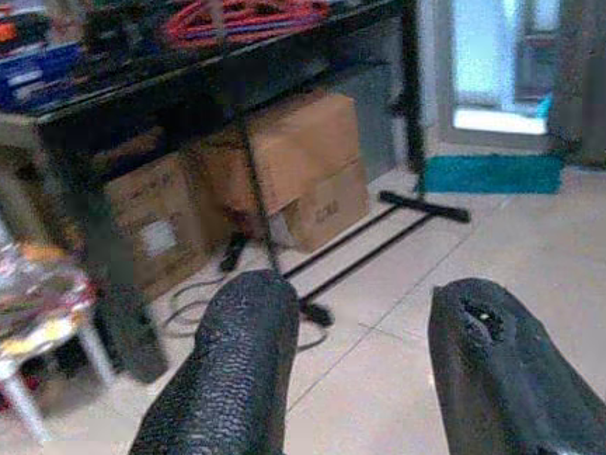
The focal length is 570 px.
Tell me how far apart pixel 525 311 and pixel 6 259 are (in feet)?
3.88

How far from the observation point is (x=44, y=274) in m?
1.12

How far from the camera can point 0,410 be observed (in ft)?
4.24

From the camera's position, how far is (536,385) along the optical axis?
0.213 ft

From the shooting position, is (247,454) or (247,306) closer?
(247,454)

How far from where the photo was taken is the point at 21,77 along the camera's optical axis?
1.31 meters

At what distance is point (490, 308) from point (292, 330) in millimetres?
30

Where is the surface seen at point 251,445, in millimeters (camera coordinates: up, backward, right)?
(-23, -60, -5)

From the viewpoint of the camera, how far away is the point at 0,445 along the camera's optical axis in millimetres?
1225

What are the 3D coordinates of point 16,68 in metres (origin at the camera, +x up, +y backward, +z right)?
(0.352, -1.310, -0.636)

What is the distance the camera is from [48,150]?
107.4 cm

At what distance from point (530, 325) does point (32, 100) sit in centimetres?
125.0

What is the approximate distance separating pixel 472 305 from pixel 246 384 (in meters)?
0.04

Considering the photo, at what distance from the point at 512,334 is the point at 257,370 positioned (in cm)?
3.3

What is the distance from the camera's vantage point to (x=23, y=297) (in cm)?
108.8

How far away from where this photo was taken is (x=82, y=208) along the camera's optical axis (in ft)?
3.75

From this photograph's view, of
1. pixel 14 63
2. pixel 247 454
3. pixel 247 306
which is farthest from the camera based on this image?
pixel 14 63

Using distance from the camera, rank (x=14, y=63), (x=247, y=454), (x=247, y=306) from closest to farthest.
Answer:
(x=247, y=454) → (x=247, y=306) → (x=14, y=63)

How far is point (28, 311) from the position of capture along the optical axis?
110.7cm

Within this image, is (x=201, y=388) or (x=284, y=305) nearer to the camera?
(x=201, y=388)

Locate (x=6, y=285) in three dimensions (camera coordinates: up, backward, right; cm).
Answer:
(-10.8, -106.4, -54.6)

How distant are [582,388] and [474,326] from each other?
0.053 feet
